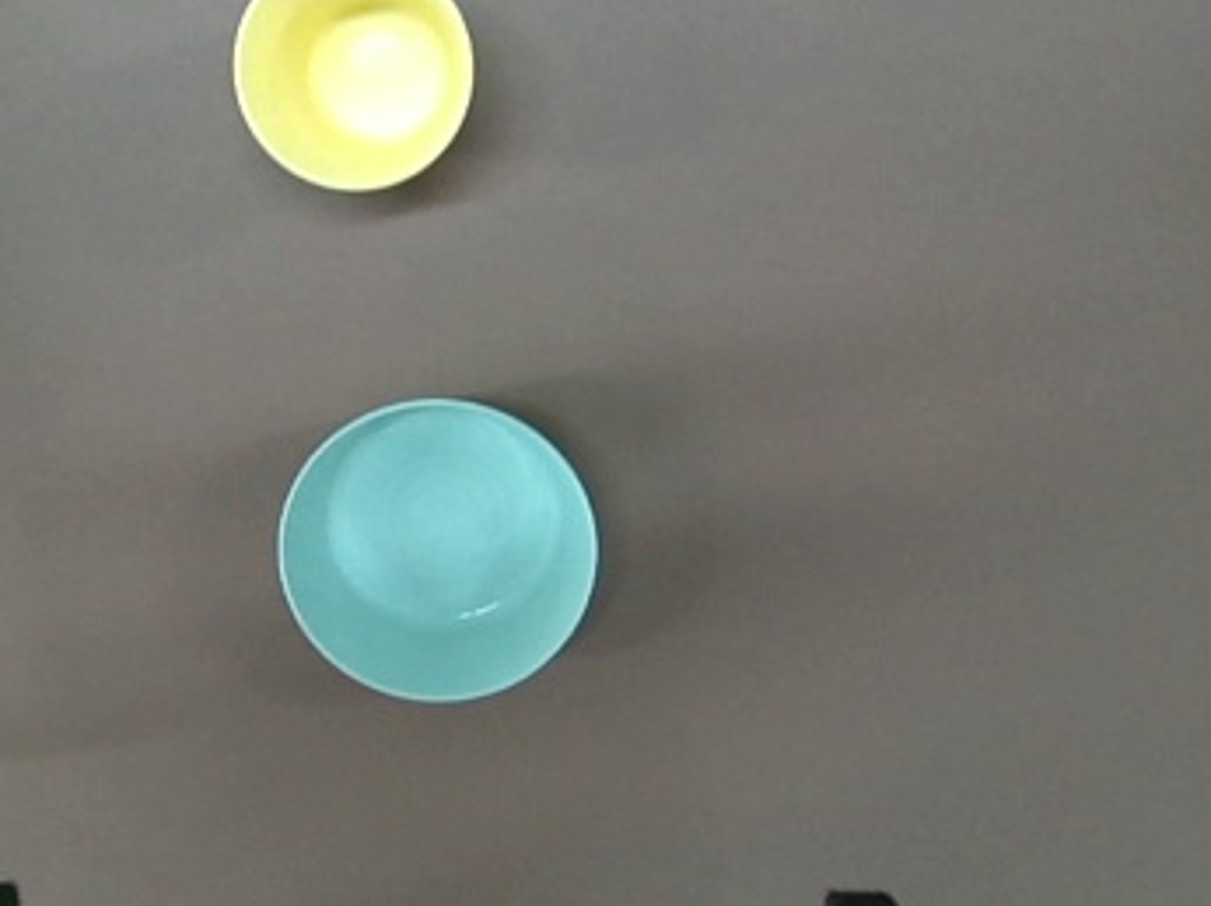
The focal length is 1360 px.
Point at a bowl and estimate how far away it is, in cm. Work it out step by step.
Location: (439, 526)
Edges: (281, 550), (596, 550)
Span in the image = 596 - 281 = 315 px
Physical span: about 12.4 cm
Depth = focal length * physical span / span in the image = 1360 * 12.4 / 315 = 53.5 cm
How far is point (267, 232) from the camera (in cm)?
52.6
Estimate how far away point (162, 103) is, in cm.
51.3
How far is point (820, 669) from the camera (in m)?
0.574
